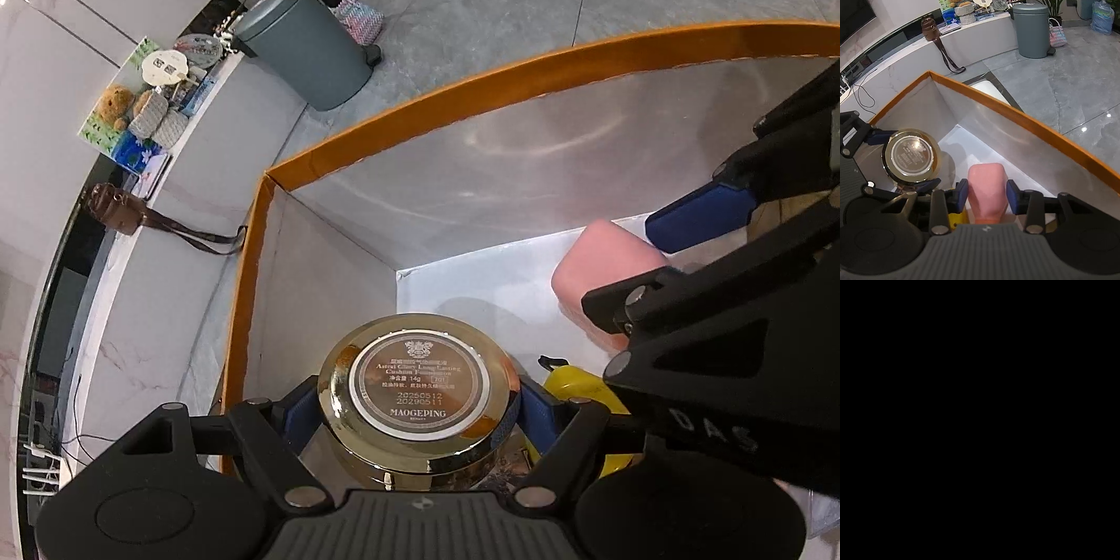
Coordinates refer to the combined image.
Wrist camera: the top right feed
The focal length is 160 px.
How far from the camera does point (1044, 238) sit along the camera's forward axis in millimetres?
48

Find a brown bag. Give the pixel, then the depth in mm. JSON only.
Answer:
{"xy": [929, 27], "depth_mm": 861}

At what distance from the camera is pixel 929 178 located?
6.73 inches

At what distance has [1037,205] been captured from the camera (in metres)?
0.075

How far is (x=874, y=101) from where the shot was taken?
1.078 m

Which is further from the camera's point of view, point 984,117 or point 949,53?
point 949,53

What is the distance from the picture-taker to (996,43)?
3.514ft

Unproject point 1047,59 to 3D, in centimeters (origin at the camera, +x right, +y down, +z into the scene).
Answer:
(48.0, -58.4, 99.3)

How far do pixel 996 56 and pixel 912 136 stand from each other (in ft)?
3.845

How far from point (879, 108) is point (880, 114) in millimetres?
1230

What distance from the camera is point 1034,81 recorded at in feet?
2.947

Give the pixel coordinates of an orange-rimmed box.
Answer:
(1032, 123)

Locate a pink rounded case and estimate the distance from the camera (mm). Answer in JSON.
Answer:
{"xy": [987, 189], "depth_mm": 119}

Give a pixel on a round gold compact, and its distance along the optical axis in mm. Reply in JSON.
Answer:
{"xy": [911, 155], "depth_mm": 173}

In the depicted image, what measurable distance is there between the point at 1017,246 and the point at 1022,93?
0.900 meters

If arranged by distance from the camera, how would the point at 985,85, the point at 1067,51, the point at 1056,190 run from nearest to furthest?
the point at 1056,190, the point at 985,85, the point at 1067,51

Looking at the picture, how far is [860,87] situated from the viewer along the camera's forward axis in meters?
0.934

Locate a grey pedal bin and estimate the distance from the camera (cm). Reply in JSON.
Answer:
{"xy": [1031, 30], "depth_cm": 84.7}

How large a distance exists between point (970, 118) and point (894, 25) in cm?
130.2

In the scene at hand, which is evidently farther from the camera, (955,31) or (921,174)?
(955,31)

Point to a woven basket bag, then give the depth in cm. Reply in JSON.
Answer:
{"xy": [1056, 34], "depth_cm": 97.4}

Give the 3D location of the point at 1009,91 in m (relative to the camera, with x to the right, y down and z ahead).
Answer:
(0.169, -0.281, 0.897)

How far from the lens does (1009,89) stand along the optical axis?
90.6cm
